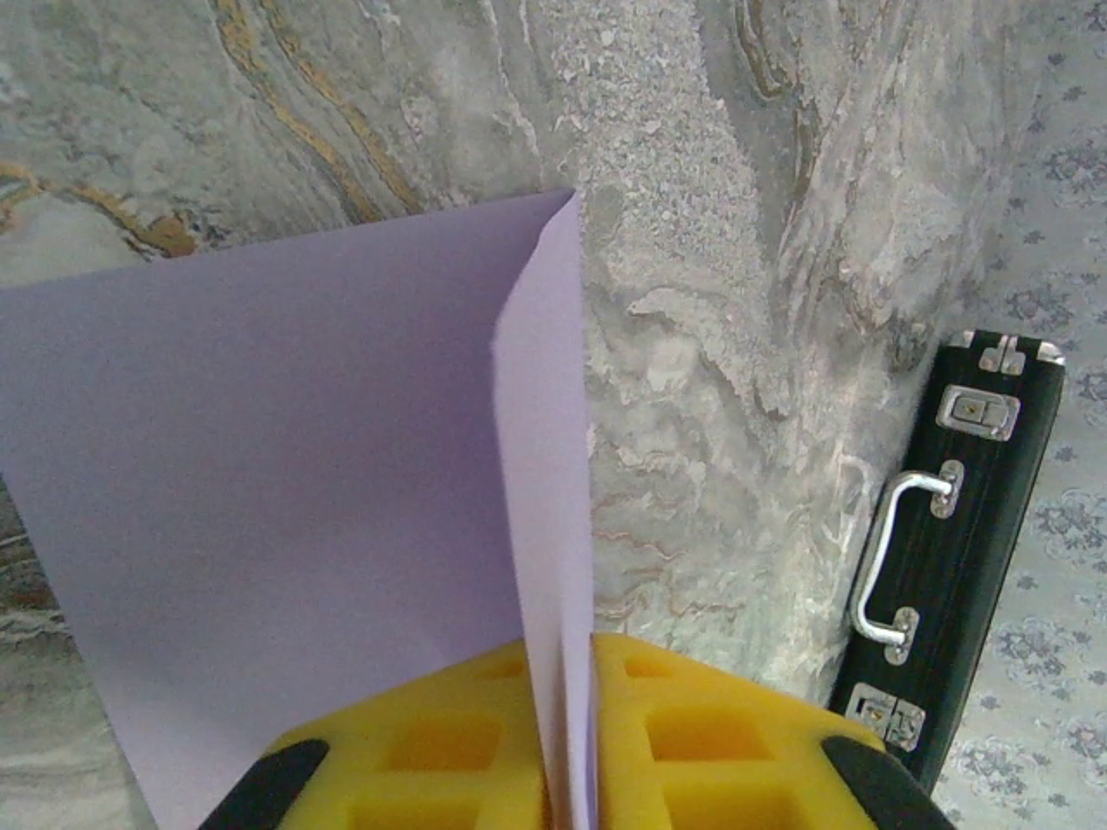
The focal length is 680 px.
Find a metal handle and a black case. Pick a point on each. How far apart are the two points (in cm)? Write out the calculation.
Metal handle: pixel (943, 485), depth ≈ 40.2 cm
Black case: pixel (943, 571), depth ≈ 40.8 cm
Difference in the image plane ≈ 5.3 cm
Depth difference = 40.8 - 40.2 = 0.6 cm
Distance = √(difference in the image plane² + depth difference²) = √(5.3² + 0.6²) = 5.3 cm
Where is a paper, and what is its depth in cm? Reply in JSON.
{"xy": [251, 445], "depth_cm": 9.2}
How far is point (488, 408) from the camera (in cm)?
11.7
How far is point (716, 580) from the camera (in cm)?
24.0
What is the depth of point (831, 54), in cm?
20.7
